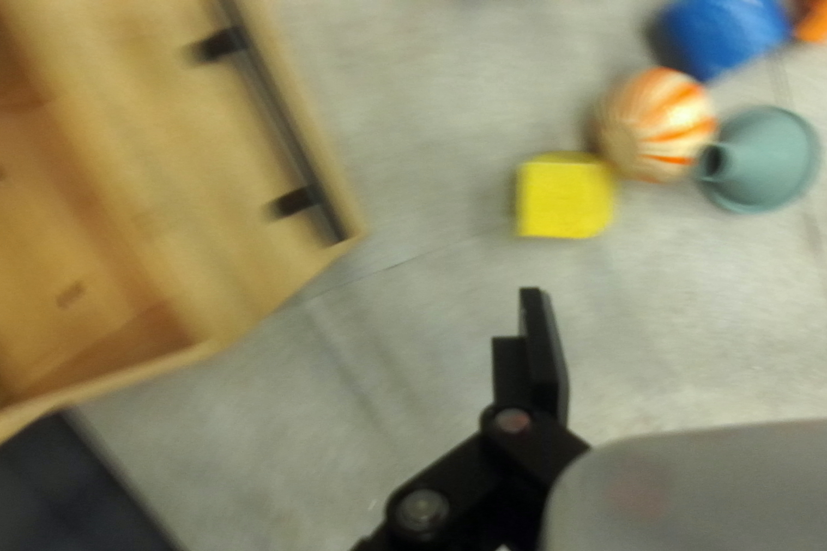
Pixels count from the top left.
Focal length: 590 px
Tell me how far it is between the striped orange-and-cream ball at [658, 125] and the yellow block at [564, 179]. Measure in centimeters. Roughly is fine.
Approx. 6 centimeters.
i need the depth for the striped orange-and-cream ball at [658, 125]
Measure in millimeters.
Approx. 263 millimeters.
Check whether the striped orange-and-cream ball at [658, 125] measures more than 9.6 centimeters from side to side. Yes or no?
No.
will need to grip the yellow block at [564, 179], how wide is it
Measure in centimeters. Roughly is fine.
Approx. 5 centimeters.
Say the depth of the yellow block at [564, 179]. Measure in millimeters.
Approx. 304 millimeters.
